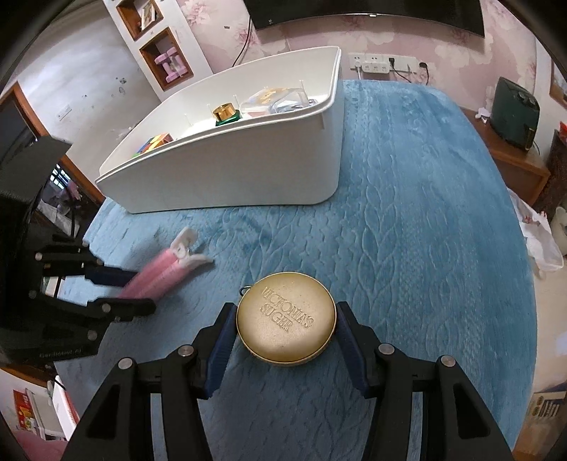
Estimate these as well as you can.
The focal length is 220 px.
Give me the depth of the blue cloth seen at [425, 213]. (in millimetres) 139 millimetres
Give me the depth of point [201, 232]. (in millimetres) 189 millimetres
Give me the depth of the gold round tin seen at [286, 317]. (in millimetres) 96 millimetres
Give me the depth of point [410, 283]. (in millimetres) 119 millimetres
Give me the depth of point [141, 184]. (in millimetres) 183 millimetres
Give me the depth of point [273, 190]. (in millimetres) 161 millimetres
